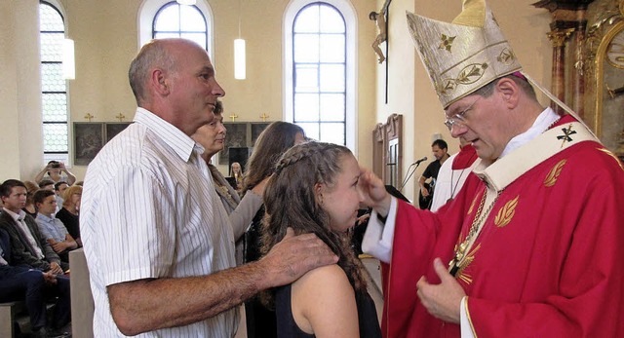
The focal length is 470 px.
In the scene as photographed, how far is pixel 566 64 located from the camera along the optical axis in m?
6.27

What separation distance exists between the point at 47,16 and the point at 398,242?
12.8 meters

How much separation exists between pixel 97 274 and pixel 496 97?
140 cm

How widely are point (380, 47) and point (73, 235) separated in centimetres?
755

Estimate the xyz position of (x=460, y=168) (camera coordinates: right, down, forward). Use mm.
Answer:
(1213, -8, 3816)

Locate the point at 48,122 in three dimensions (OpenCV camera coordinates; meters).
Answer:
(-6.78, -1.20, 12.02)

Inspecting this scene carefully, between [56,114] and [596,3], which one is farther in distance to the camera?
[56,114]

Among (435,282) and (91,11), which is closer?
(435,282)

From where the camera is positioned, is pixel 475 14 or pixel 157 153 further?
pixel 475 14

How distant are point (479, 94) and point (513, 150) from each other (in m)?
0.23

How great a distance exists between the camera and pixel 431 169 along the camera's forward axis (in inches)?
271

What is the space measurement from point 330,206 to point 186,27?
471 inches

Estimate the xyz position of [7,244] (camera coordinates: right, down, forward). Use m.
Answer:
(-2.96, 0.73, 4.54)

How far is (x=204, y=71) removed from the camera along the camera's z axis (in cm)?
150

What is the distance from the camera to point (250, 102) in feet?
38.9

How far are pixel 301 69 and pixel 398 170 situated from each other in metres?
4.92

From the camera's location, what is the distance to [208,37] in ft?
39.6

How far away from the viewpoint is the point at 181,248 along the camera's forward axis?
1.33m

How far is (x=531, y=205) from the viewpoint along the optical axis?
4.91 feet

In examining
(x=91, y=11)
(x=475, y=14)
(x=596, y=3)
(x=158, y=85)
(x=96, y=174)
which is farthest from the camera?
(x=91, y=11)

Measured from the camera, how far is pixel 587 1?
19.3 ft

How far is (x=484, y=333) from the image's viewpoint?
4.52ft

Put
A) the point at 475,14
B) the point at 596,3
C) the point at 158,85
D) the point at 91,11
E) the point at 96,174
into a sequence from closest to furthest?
the point at 96,174 < the point at 158,85 < the point at 475,14 < the point at 596,3 < the point at 91,11
